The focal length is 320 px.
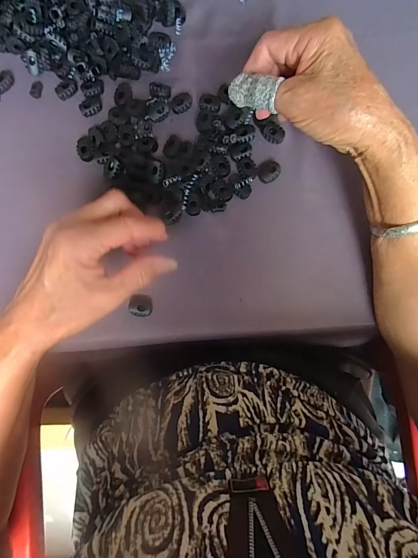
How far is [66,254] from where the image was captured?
21.1cm

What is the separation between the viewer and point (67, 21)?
12.93 inches

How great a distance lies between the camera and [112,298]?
0.762ft

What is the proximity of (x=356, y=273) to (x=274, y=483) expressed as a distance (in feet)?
0.649

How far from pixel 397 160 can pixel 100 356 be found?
34.0cm

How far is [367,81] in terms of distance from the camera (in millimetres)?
219

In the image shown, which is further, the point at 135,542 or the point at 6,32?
the point at 6,32

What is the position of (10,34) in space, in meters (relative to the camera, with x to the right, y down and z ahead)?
(-0.209, -0.258, 0.334)

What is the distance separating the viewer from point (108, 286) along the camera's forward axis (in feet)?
0.751

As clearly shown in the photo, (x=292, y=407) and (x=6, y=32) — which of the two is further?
(x=6, y=32)

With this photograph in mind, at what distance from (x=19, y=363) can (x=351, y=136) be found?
28.8 cm

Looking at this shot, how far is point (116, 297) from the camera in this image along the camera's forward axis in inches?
9.18

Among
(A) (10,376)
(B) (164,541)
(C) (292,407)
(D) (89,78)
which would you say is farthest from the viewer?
(D) (89,78)

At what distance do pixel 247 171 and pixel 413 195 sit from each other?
0.485ft

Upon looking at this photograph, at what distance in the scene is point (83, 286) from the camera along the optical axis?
22.2 centimetres

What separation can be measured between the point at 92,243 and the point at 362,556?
24.3cm

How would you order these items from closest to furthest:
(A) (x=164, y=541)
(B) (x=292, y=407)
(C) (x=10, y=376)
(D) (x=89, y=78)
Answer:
(A) (x=164, y=541) → (C) (x=10, y=376) → (B) (x=292, y=407) → (D) (x=89, y=78)

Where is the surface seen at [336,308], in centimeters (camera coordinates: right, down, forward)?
(12.4, 2.9, 31.3)

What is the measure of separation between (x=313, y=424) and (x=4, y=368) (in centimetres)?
25.8

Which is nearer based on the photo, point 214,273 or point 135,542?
point 135,542

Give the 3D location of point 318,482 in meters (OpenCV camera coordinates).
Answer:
(0.076, 0.141, 0.225)

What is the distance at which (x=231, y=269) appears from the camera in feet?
1.053

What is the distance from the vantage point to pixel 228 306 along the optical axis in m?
0.319
